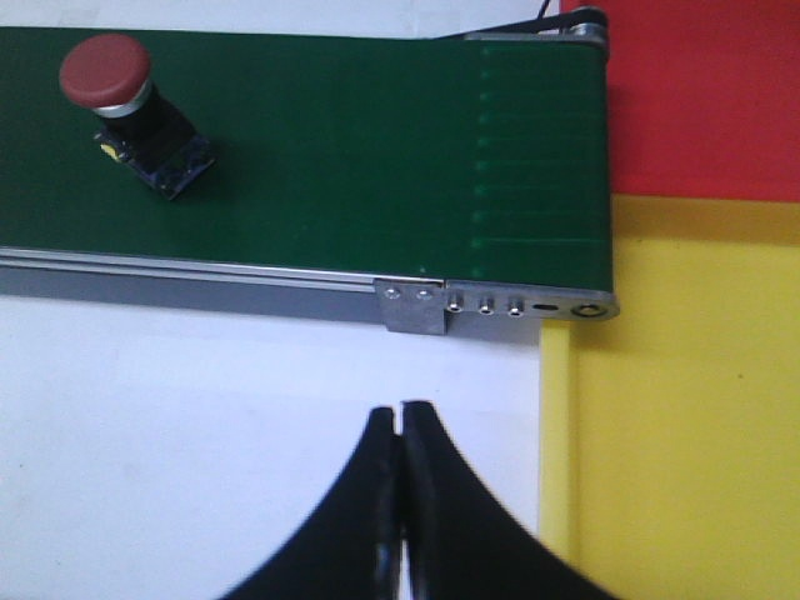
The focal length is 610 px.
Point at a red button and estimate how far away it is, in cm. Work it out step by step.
Location: (104, 71)
Edge pixels: (60, 71), (149, 71)
Size in the image = 149 - 60 = 89 px
Real size ~ 3.6 cm
Distance = focal length * real size / size in the image = 610 * 3.6 / 89 = 24.7 cm
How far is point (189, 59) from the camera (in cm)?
35.3
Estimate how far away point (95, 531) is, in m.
0.32
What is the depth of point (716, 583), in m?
0.28
